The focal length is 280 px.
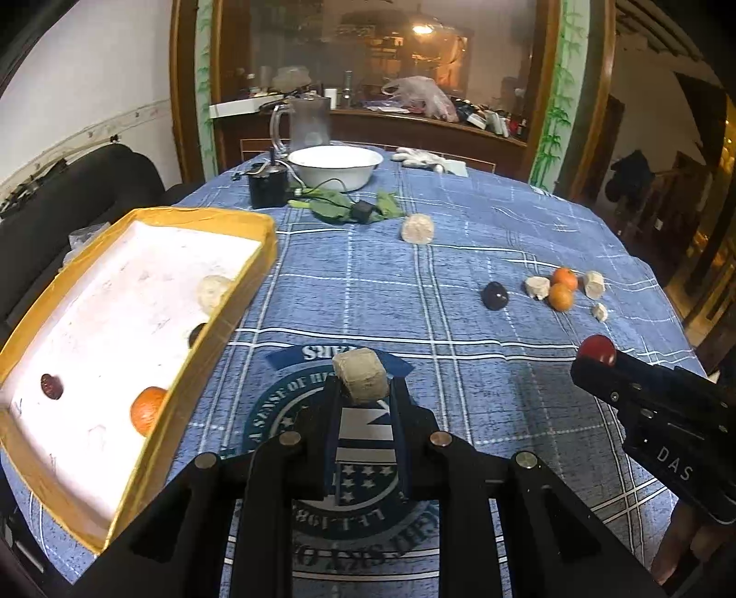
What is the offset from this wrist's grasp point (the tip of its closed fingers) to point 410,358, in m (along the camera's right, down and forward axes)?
(0.034, 0.000, 0.079)

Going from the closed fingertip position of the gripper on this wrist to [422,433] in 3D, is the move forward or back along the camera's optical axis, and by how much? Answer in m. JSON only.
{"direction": "back", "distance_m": 0.050}

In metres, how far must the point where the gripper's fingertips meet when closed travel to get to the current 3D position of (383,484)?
0.067

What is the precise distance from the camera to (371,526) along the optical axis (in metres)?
0.123

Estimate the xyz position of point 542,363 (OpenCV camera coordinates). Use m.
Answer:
(0.156, 0.046, 0.212)

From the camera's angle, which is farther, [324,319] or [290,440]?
[324,319]

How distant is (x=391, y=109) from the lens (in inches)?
31.31

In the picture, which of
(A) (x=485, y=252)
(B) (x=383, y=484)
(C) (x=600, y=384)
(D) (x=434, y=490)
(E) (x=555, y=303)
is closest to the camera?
(D) (x=434, y=490)

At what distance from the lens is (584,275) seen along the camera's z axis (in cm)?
29.7

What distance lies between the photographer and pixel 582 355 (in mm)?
131

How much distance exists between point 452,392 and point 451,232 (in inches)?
9.12

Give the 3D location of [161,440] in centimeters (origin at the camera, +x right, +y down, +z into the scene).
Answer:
(-11.3, 7.1, 11.5)

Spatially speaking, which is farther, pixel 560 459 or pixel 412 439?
pixel 560 459

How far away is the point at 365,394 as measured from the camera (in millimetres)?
113

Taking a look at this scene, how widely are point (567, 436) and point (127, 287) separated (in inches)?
16.95

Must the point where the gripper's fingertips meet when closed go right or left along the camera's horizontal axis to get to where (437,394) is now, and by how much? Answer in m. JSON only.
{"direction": "right", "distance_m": 0.051}

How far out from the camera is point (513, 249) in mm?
341

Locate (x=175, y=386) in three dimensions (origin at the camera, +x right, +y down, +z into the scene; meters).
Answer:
(-0.106, 0.042, 0.130)

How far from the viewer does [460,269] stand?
291 millimetres

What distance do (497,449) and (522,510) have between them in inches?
5.15

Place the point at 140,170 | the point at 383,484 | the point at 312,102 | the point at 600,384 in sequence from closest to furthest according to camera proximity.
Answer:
1. the point at 600,384
2. the point at 383,484
3. the point at 312,102
4. the point at 140,170

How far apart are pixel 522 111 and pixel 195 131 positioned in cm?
143.2

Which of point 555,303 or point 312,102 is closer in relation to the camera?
point 555,303

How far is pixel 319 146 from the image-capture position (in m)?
0.445

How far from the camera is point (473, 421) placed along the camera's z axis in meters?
0.174

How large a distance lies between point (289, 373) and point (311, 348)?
2.7 cm

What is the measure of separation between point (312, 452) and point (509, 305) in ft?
0.833
